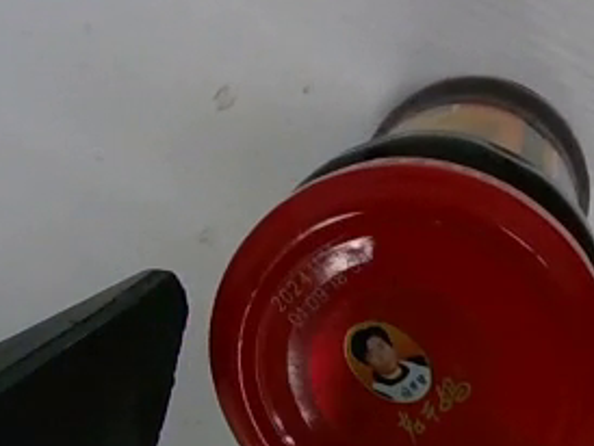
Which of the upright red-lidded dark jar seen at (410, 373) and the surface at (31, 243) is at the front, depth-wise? The upright red-lidded dark jar seen at (410, 373)
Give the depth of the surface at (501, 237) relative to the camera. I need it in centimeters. 12.4 cm
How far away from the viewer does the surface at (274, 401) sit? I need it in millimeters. 143 mm
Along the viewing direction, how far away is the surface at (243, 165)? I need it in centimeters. 27.9 cm
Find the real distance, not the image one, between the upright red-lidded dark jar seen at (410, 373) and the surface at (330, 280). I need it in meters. 0.019 m
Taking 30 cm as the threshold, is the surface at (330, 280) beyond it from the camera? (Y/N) N
